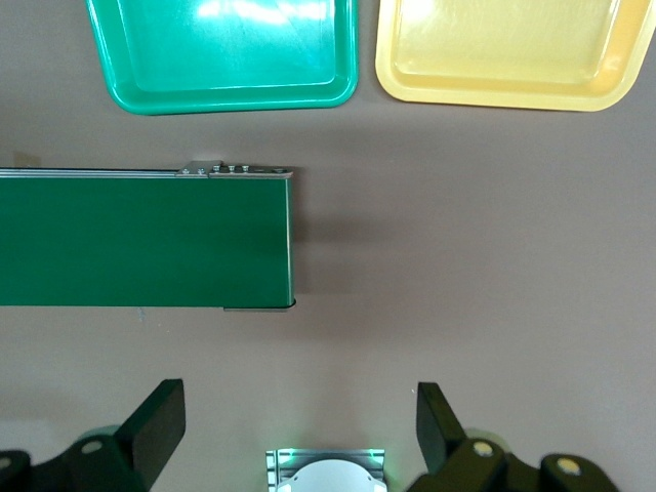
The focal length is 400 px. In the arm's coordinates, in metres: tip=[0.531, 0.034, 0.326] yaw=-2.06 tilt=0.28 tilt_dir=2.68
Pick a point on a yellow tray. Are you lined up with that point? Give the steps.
Yellow tray: pixel (513, 52)
Going straight down, the gripper lands at: (315, 190)
Error right in the image ~ 0.208 m
Error up in the image ~ 0.145 m
Image right, in the arm's axes = (cos(yaw), sin(yaw)) = (cos(-2.06), sin(-2.06)) = (-0.470, -0.883)
Image up, in the arm's axes = (-sin(yaw), cos(yaw)) = (0.883, -0.470)
Move = error right * image right + error up * image up = 0.208 * (-0.470, -0.883) + 0.145 * (0.883, -0.470) = (0.030, -0.252) m
Goal = tip + move = (0.531, 0.034) + (0.030, -0.252) = (0.561, -0.218) m
Distance to move = sqrt(0.030**2 + (-0.252)**2) = 0.254 m
Lined up (within 0.02 m)? 0.254 >= 0.02, so no
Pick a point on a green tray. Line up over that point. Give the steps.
Green tray: pixel (220, 52)
Going straight down, the gripper lands at: (315, 190)
Error right in the image ~ -0.093 m
Error up in the image ~ 0.147 m
Image right, in the arm's axes = (cos(yaw), sin(yaw)) = (cos(-2.06), sin(-2.06)) = (-0.470, -0.883)
Image up, in the arm's axes = (-sin(yaw), cos(yaw)) = (0.883, -0.470)
Move = error right * image right + error up * image up = -0.093 * (-0.470, -0.883) + 0.147 * (0.883, -0.470) = (0.174, 0.013) m
Goal = tip + move = (0.531, 0.034) + (0.174, 0.013) = (0.705, 0.047) m
Distance to move = sqrt(0.174**2 + 0.013**2) = 0.174 m
Lined up to begin with (within 0.02 m)? 0.174 >= 0.02, so no
